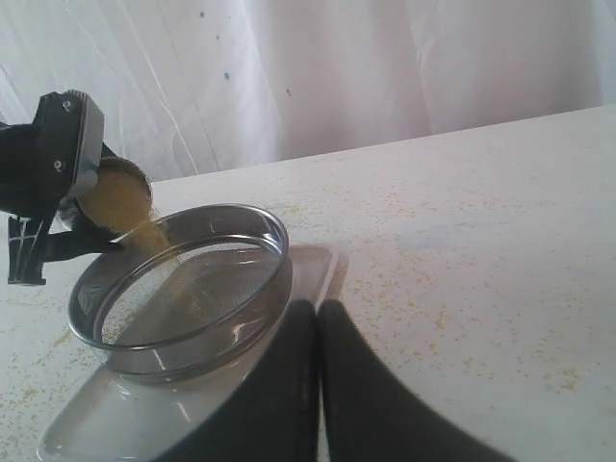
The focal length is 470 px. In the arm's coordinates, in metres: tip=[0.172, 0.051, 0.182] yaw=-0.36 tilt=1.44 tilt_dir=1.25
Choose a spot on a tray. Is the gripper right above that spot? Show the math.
Tray: at (319, 262)
Where the gripper would land: below the picture
Gap right in the picture ≈ -0.032 m
Gap up in the picture ≈ 0.320 m
Picture right, in the arm's axes = (cos(yaw), sin(yaw)) = (cos(-0.36), sin(-0.36)) = (0.936, -0.352)
Picture up, in the arm's axes = (-sin(yaw), cos(yaw)) = (0.352, 0.936)
Move = gap right * picture right + gap up * picture up = -0.032 * (0.936, -0.352) + 0.320 * (0.352, 0.936) = (0.083, 0.311) m
Target = tip + move = (0.172, 0.051) + (0.083, 0.311) = (0.255, 0.362) m
Distance to move = sqrt(0.083^2 + 0.311^2) = 0.322 m
Lined up (within 0.02 m)? 0.322 >= 0.02, so no
